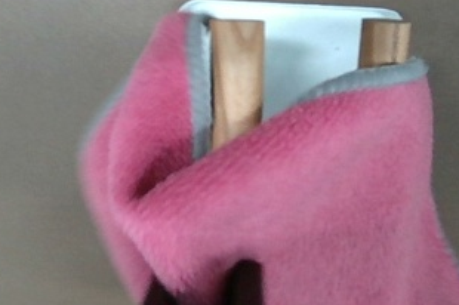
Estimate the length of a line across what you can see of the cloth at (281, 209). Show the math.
Actual size ≈ 10.0 cm
Edges: (110, 253), (430, 171)
Size in pixels = √((430 - 110)² + (253 - 171)²) = 330 px
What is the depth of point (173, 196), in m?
0.14
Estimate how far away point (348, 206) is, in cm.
16.4
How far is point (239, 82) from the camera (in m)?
0.15
